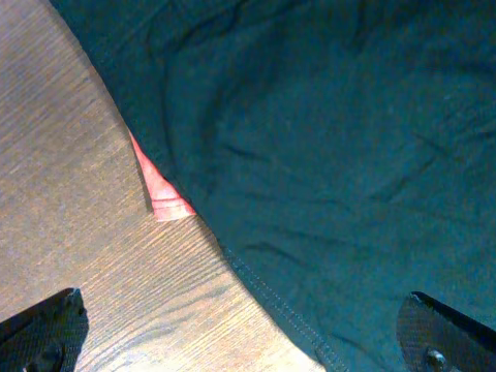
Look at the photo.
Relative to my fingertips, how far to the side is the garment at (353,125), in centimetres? 7.7 to the right
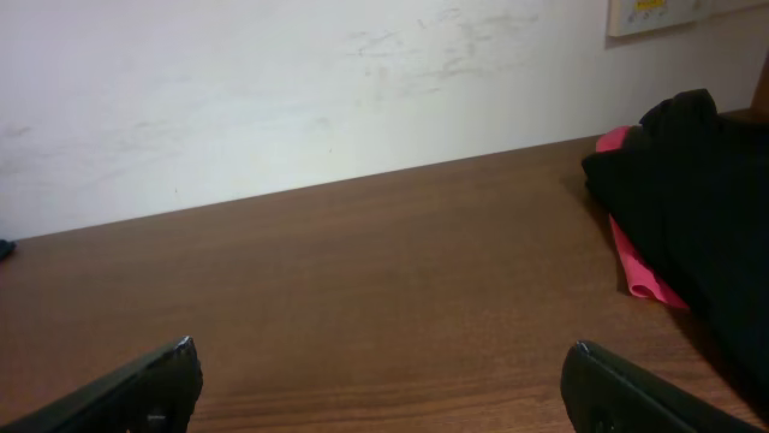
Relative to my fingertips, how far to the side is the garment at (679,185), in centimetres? 29.1 to the right
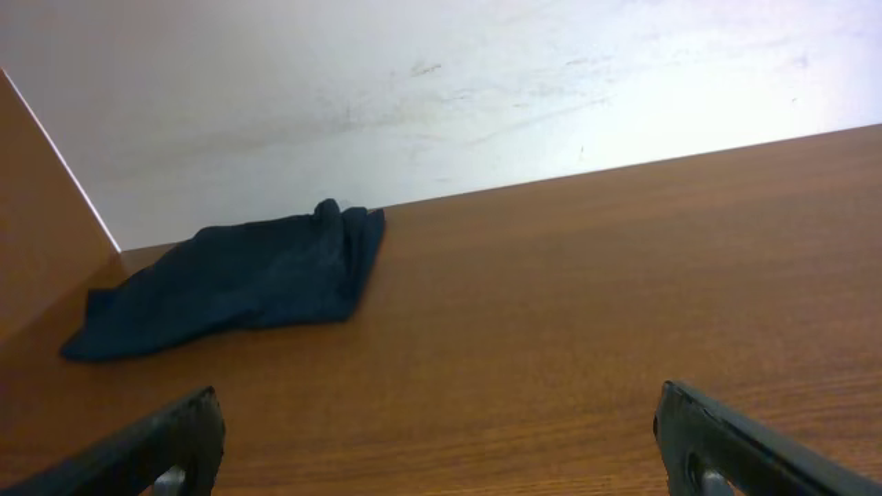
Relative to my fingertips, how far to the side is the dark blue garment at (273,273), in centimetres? 18.5 to the left
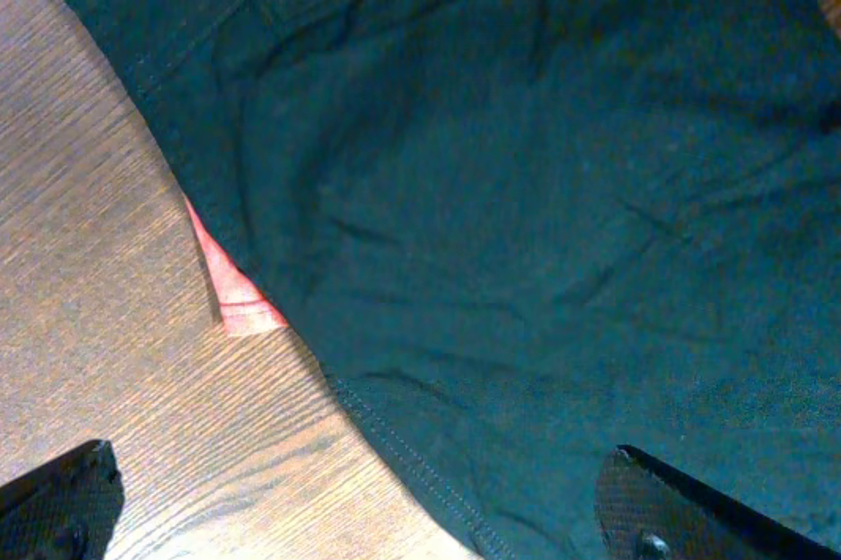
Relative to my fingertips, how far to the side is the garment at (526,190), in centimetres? 7.5 to the right
